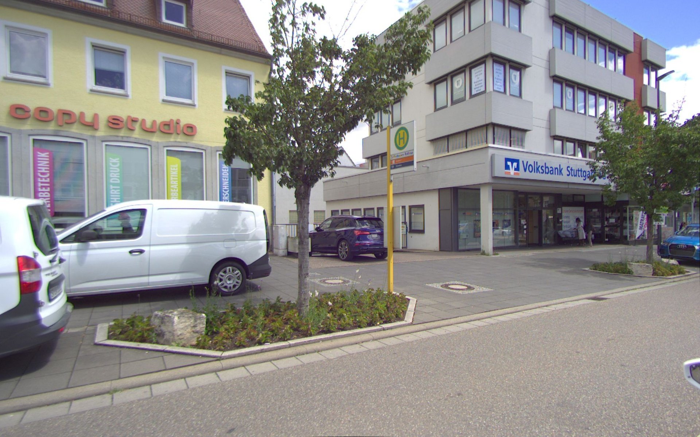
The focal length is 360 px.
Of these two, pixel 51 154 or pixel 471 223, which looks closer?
pixel 51 154

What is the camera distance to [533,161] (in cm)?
1631

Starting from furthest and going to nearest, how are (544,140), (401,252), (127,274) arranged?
(544,140), (401,252), (127,274)

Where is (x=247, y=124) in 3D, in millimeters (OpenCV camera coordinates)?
(-1590, -1401, 5419)

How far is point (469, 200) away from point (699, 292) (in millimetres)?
10166

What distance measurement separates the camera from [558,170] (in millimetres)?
17356

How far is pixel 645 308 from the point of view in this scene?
6.54m

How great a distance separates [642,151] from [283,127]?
13.0 meters

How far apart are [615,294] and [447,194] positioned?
31.6 feet

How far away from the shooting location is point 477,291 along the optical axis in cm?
801

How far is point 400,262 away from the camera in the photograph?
38.8 feet

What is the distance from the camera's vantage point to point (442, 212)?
680 inches

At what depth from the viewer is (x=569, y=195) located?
23.2m

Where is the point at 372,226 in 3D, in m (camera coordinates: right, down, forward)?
(0.67, 0.19, 12.49)

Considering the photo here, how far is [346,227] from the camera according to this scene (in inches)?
493

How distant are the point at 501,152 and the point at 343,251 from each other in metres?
7.97

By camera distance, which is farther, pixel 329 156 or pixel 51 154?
pixel 51 154

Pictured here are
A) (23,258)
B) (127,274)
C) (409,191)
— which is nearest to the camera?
(23,258)

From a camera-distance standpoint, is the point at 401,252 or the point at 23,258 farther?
the point at 401,252

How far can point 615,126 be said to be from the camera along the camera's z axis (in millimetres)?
12719

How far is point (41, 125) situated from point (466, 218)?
54.9 ft

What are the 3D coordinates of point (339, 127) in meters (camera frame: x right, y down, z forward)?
(-0.21, -1.41, 5.62)

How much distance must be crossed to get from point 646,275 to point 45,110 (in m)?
18.9
